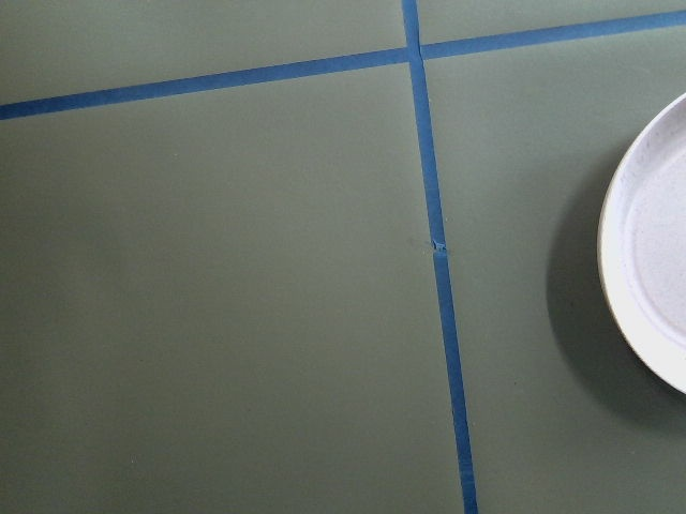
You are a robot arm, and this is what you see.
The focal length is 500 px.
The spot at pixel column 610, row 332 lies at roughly 13.7 inches from the camera.
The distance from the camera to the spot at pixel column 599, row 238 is 12.7 inches.
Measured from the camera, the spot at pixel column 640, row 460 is 13.9 inches away.
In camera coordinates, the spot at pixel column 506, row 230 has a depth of 13.5 inches.
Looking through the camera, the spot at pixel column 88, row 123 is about 13.3 inches away.
